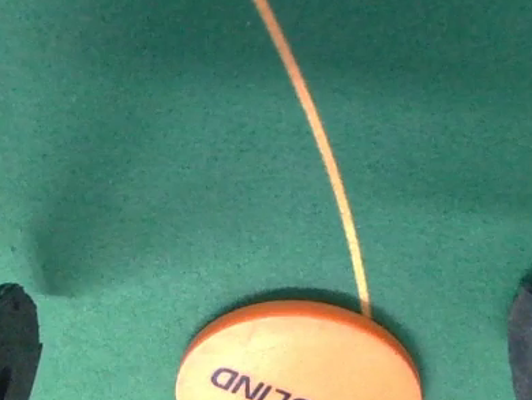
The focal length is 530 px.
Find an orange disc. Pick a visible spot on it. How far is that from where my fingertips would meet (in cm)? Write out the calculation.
Where the fingertips would meet: pixel (273, 317), depth ≈ 9.5 cm
Orange disc: pixel (289, 377), depth ≈ 10.0 cm
Forward = object depth - fingertip depth = 10.0 - 9.5 = 0.5 cm
Right of the fingertips ≈ 0.3 cm
Down from the fingertips ≈ 1.3 cm
Distance = sqrt(forward^2 + right^2 + down^2) = sqrt(0.5^2 + 0.3^2 + 1.3^2) = 1.4 cm
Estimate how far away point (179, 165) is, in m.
0.088
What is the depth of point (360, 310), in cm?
9.8
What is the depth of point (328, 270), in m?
0.094
